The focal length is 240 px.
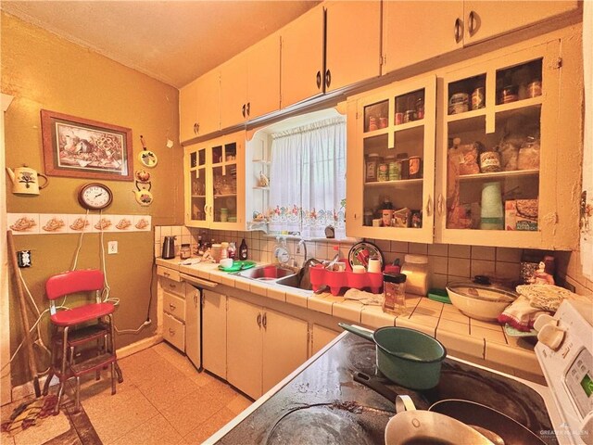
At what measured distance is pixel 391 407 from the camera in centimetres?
56

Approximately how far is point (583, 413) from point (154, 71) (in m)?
3.08

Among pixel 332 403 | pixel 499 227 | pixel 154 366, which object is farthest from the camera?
pixel 154 366

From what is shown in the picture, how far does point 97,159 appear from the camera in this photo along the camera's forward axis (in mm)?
1960

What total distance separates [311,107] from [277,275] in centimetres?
135

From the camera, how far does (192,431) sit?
141cm

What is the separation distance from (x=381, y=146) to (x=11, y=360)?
2.79 m

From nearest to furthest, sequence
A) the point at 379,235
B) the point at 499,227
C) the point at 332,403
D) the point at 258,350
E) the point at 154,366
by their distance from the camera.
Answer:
the point at 332,403, the point at 499,227, the point at 379,235, the point at 258,350, the point at 154,366

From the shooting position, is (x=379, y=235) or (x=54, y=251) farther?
(x=54, y=251)

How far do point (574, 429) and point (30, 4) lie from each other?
3.02 metres

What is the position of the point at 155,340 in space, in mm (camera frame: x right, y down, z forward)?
(-1389, 1162, 2316)

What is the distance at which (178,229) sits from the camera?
2516mm

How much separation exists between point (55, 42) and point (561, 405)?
10.3 ft

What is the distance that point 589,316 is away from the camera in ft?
1.55

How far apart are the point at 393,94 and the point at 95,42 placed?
2.28 metres

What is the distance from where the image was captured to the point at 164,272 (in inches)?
87.3

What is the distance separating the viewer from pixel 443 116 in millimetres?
1112

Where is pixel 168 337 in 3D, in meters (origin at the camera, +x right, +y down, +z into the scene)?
(-1.24, 1.12, 2.28)

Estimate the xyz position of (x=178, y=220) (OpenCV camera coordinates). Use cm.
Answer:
(-127, -2, 254)

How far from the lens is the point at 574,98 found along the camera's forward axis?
0.86 metres

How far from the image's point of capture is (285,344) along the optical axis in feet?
4.62

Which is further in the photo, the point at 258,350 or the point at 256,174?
the point at 256,174

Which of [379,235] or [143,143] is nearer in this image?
[379,235]
